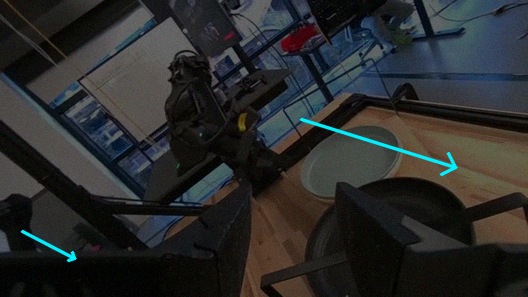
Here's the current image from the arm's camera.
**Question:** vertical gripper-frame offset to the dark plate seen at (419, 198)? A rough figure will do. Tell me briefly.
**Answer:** About 0.12 meters down.

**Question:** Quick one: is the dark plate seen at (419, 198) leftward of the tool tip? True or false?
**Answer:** False

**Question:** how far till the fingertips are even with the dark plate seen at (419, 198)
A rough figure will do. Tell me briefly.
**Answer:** About 0.20 meters.

